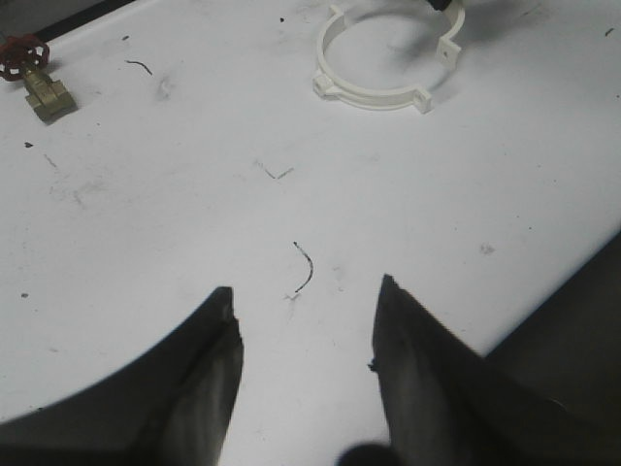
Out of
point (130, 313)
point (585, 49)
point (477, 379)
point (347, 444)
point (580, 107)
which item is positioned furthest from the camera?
point (585, 49)

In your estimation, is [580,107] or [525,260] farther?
[580,107]

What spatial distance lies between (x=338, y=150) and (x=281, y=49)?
0.14 m

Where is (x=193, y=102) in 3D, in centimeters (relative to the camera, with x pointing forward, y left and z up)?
(44.7, 11.0, 10.2)

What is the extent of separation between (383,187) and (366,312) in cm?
10.8

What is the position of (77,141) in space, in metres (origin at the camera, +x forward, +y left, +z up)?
(0.428, 0.209, 0.063)

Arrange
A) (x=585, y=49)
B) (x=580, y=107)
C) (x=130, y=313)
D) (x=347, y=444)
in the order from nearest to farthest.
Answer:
(x=347, y=444) < (x=130, y=313) < (x=580, y=107) < (x=585, y=49)

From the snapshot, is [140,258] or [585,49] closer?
[140,258]

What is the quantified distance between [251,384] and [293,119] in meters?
0.23

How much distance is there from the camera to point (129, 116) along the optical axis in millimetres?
441

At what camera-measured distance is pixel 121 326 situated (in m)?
0.35

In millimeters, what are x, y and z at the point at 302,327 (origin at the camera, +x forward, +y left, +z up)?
(342, 6, -83)

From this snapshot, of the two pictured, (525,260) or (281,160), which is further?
(281,160)

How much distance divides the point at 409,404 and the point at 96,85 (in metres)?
0.46

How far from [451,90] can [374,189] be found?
0.13 meters

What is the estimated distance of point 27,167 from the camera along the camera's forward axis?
415 mm

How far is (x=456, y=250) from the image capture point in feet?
1.21

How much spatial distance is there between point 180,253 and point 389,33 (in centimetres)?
30.2

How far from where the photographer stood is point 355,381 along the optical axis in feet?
1.06

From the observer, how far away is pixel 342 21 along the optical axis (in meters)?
0.48

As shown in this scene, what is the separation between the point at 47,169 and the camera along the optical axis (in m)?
0.41

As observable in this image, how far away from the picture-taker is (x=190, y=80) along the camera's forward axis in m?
0.46

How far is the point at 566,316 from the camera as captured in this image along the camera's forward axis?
34.2 centimetres
